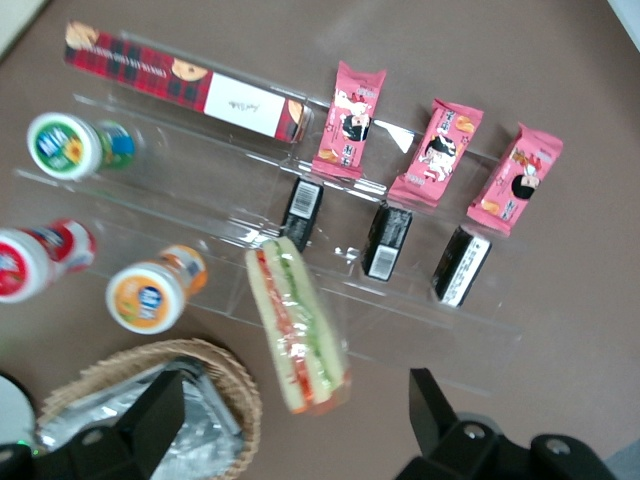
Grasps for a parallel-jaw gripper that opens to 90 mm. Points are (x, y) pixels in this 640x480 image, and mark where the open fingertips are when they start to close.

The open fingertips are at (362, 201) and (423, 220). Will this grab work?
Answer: Yes

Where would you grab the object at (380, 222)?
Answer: [[359, 231], [406, 245]]

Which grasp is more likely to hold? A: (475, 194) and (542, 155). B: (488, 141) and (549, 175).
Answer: B

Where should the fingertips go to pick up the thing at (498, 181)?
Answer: [[477, 158], [540, 191]]

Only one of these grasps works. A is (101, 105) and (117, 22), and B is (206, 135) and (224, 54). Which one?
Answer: B

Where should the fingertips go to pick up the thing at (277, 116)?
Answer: [[187, 118], [203, 59]]

